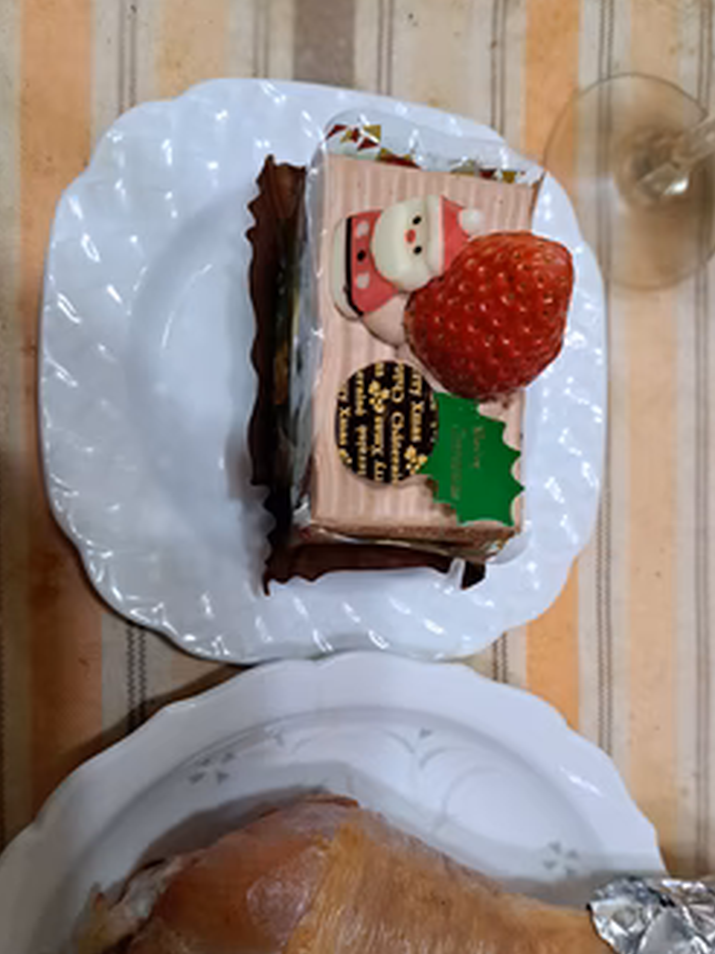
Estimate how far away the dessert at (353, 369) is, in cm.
21.7
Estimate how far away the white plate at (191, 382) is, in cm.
24.7
